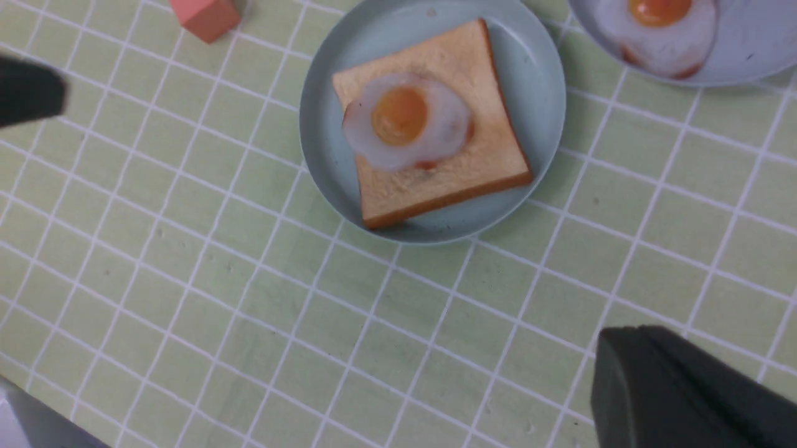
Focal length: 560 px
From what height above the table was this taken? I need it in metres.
0.387 m

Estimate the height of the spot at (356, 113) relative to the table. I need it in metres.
0.029 m

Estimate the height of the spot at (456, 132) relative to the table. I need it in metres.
0.029 m

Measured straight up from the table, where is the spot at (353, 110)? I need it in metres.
0.028 m

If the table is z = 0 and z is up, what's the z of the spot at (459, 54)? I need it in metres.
0.022 m

